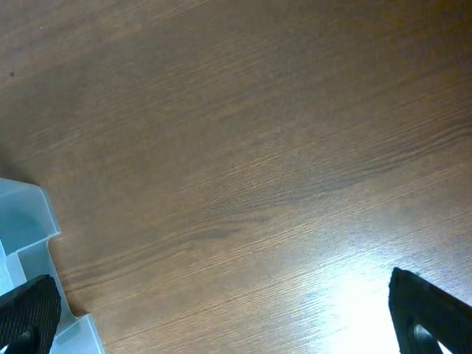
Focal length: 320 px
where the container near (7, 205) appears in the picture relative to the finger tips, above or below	above
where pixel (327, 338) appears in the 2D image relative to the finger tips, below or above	below
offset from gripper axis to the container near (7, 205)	19 cm left, then 7 cm down
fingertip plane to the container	18 cm
